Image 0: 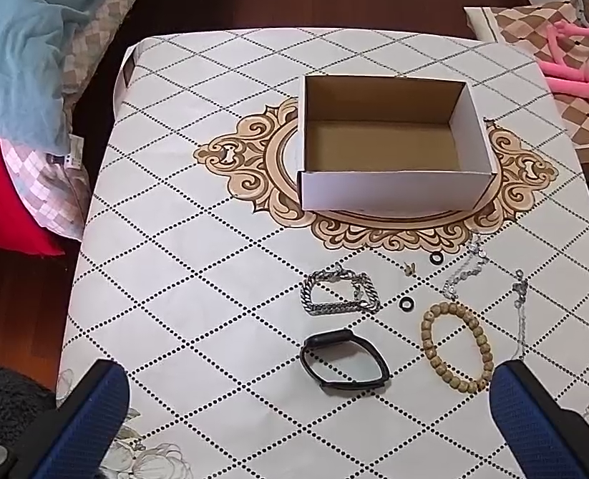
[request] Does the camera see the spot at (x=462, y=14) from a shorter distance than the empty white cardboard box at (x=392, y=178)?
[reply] no
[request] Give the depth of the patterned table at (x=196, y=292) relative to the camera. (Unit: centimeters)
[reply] Close to 40.1 cm.
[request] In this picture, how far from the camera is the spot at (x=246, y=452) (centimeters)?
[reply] Depth: 33.9 cm.
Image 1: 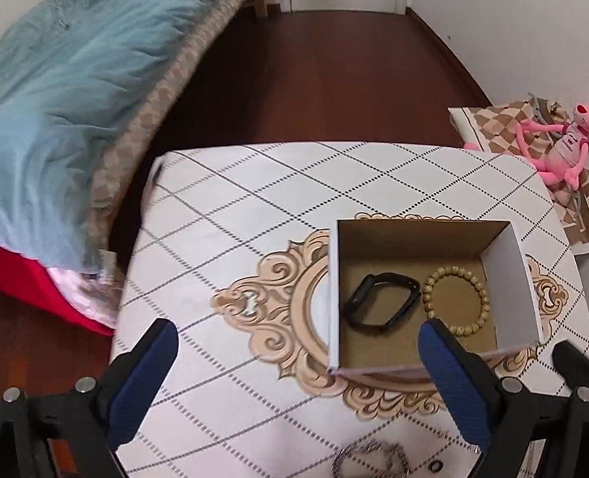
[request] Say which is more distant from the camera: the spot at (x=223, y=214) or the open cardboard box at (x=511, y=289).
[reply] That's the spot at (x=223, y=214).
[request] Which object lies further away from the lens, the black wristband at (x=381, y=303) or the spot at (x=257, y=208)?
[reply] The spot at (x=257, y=208), I'd say.
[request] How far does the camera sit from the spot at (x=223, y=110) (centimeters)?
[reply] Roughly 115.7 cm.
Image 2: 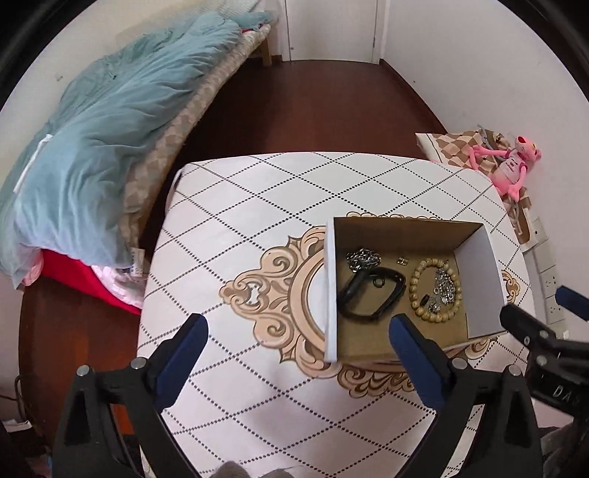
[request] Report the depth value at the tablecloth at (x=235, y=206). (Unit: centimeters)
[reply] The tablecloth at (x=235, y=206) sits about 29.7 cm away.
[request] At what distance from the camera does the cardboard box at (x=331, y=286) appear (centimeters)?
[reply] Approximately 16.5 cm.
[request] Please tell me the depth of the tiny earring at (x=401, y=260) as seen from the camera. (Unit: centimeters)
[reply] Maybe 24.1 cm.
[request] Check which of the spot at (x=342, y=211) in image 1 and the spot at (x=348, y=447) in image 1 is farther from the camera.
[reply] The spot at (x=342, y=211) in image 1 lies farther out.
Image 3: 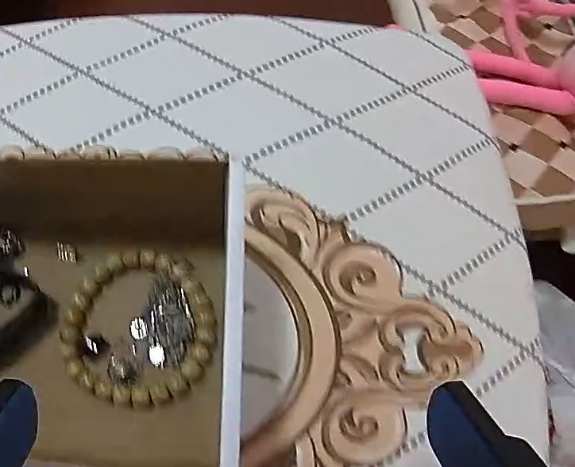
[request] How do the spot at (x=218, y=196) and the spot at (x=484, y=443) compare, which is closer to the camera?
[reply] Should be the spot at (x=484, y=443).
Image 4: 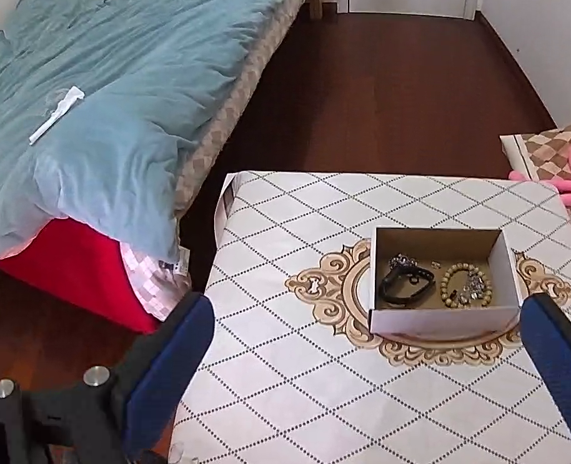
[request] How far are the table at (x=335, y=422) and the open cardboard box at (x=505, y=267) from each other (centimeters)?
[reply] It's about 28.7 cm.
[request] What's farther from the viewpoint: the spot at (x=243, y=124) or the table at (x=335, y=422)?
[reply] Farther: the spot at (x=243, y=124)
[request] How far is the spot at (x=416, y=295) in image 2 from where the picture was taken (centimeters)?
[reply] Estimated at 21.6 cm.
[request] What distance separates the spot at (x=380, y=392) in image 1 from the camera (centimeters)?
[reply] Roughly 23.9 cm from the viewpoint.
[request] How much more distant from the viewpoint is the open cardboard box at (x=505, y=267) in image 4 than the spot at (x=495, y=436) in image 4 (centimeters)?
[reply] Around 8.1 cm, I think.
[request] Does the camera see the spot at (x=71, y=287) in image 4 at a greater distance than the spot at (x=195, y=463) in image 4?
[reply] yes
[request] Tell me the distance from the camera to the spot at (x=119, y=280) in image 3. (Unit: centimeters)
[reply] Around 23.1 cm.
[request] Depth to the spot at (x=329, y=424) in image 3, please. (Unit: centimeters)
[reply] About 21.6 cm.
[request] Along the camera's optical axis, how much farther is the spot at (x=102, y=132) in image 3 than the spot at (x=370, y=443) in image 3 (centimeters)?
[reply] Around 5.6 cm deeper.
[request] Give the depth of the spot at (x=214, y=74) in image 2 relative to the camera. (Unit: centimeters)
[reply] Looks like 61.1 cm.
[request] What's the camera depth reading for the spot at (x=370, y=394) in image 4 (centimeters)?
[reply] 41.9 cm or so.
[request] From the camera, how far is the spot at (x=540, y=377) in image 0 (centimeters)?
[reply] I'd say 35.4 cm.
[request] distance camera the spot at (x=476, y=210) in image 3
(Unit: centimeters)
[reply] The depth is 27.4 cm.
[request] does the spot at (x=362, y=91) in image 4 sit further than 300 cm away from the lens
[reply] no
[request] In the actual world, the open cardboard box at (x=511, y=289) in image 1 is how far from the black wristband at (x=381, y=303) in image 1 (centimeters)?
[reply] I'd say 13.1 cm.
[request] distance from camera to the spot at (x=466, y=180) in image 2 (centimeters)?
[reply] It's about 30.4 cm away.
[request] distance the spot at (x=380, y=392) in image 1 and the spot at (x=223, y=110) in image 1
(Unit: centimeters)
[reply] They're about 119.6 cm apart.
